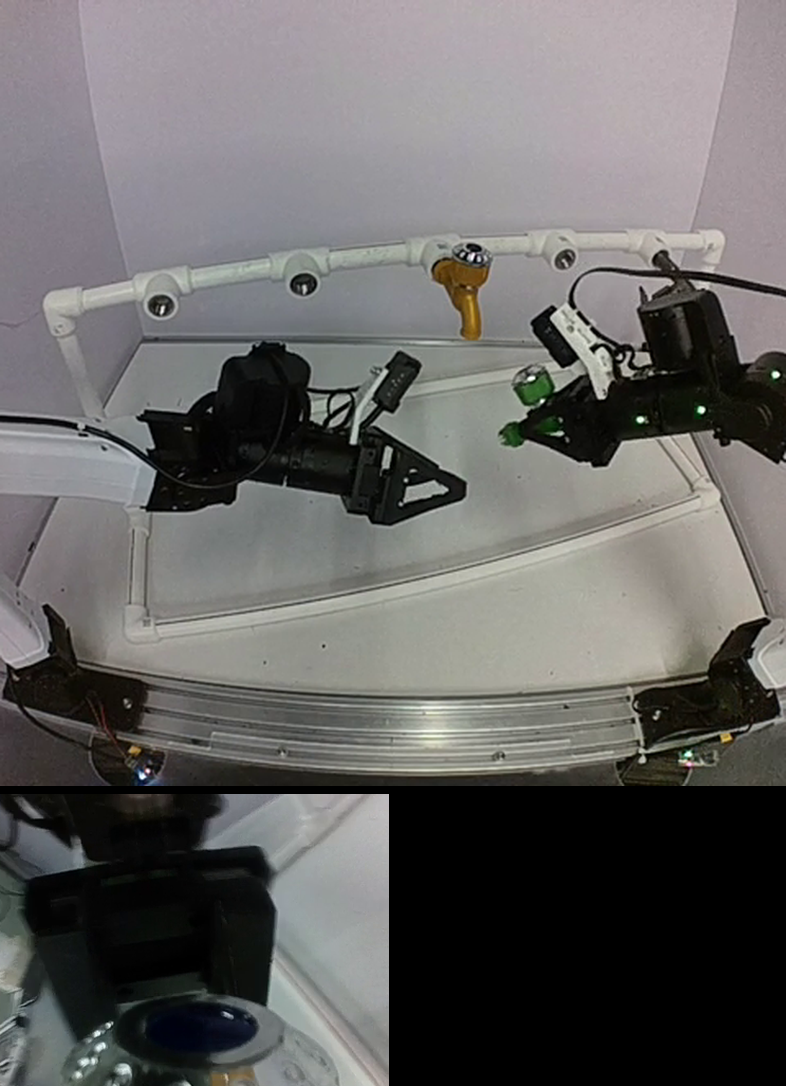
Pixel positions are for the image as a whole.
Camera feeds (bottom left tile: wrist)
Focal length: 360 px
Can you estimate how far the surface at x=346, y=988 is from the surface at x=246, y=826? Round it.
42 cm
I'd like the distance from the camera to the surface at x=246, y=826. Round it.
Its depth is about 69 cm.
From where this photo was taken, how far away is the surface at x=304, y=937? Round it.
Maybe 47 cm.
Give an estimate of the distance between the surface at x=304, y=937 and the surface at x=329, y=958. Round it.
It's about 5 cm.
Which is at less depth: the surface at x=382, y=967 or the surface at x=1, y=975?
Should be the surface at x=382, y=967.
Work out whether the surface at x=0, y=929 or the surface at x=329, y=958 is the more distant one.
Looks like the surface at x=0, y=929.
